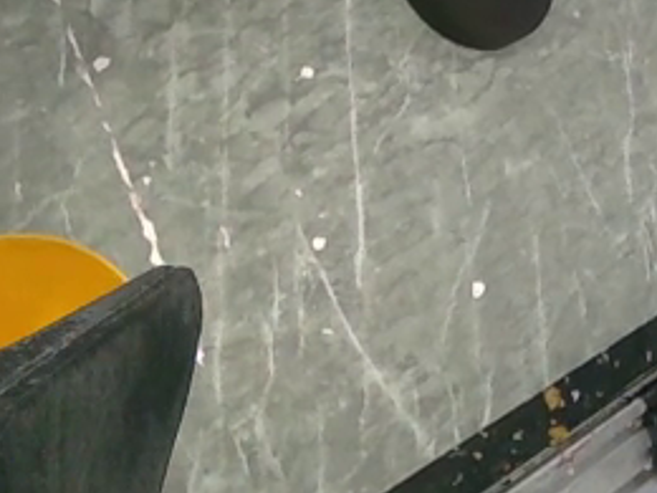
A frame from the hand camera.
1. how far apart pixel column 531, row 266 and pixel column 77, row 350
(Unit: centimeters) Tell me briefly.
Straight line: 51.0 cm.
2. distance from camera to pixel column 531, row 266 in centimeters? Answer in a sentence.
I'd estimate 60.2 cm.
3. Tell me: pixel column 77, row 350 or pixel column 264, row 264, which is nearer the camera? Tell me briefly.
Should be pixel column 77, row 350.
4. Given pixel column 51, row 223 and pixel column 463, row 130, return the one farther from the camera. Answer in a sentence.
Pixel column 463, row 130 is more distant.
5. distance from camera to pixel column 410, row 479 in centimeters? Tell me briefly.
Somewhere near 55.7 cm.
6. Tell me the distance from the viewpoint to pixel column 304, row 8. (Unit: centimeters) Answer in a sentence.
The camera is 55.1 cm from pixel column 304, row 8.
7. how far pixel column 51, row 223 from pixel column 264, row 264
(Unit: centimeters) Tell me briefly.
About 10.5 cm.
